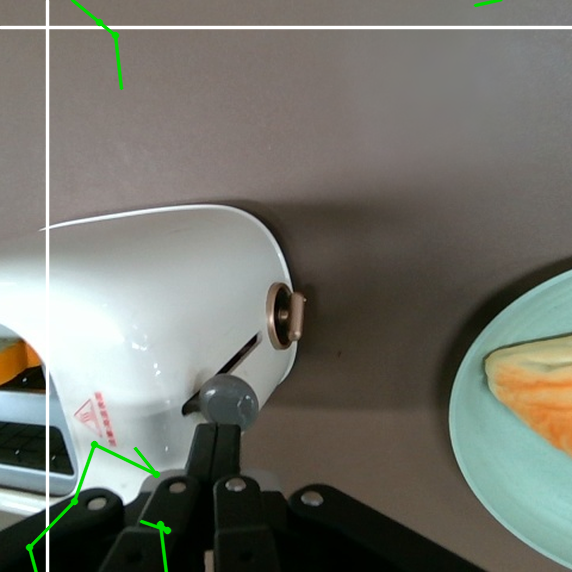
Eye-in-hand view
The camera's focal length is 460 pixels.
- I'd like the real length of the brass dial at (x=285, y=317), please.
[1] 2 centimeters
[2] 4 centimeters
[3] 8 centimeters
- 2
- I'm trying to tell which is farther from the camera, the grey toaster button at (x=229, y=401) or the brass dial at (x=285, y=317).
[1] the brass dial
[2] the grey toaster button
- 1
